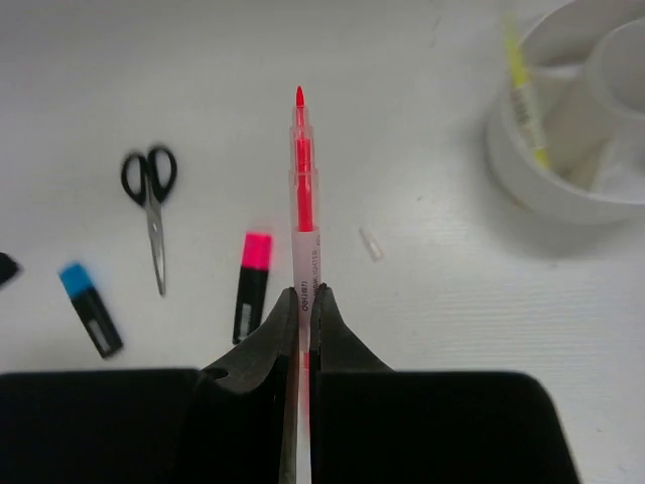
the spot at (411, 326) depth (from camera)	35 centimeters
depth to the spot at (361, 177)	38 centimeters
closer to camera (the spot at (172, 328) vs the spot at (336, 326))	The spot at (336, 326)
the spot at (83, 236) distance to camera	43 centimeters
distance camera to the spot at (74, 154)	45 centimeters
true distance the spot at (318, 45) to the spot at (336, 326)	38 centimeters
